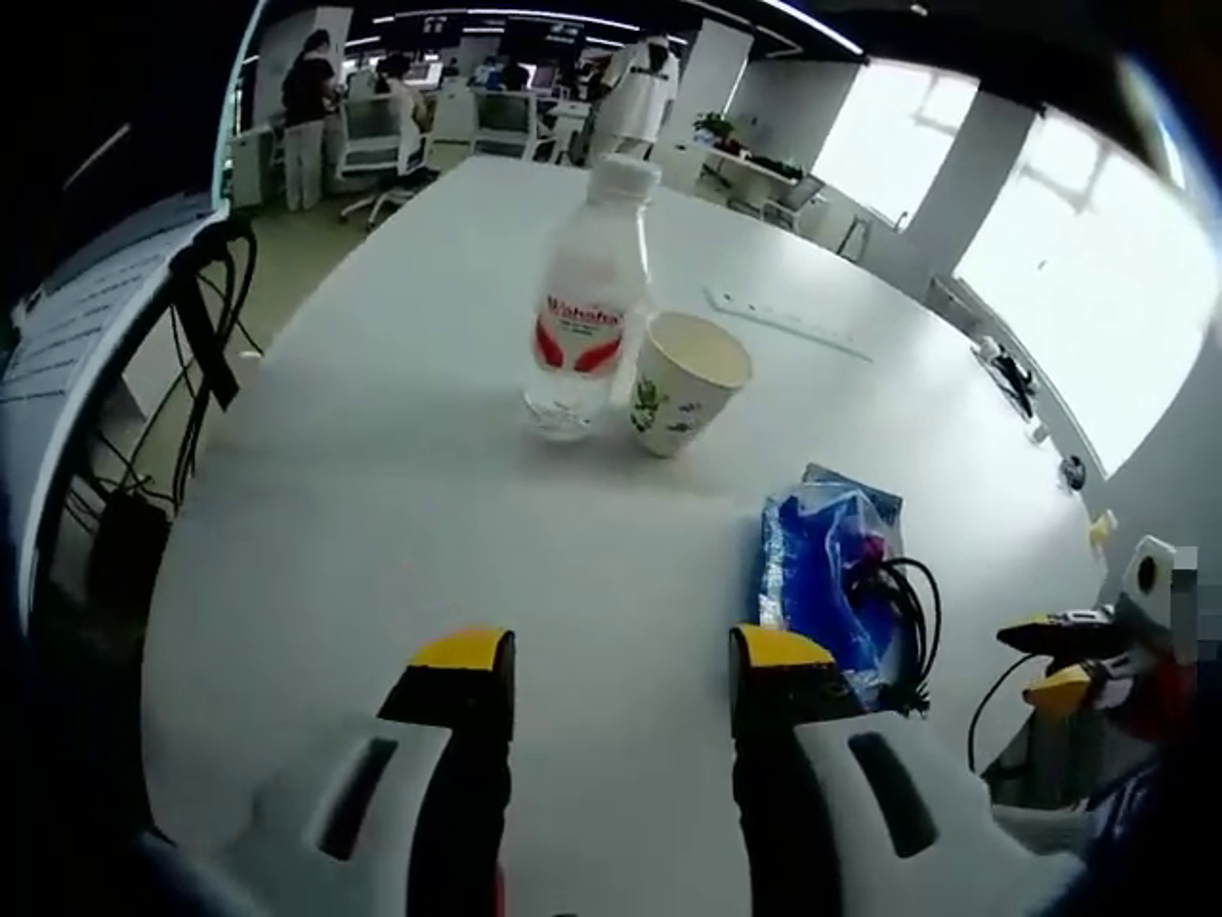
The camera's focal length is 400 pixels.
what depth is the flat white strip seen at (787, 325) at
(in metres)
0.485

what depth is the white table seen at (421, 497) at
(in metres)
0.212

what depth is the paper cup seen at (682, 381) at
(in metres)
0.221

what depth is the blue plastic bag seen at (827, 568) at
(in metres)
0.217

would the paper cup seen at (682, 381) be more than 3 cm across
yes

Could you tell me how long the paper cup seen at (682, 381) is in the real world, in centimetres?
8.7

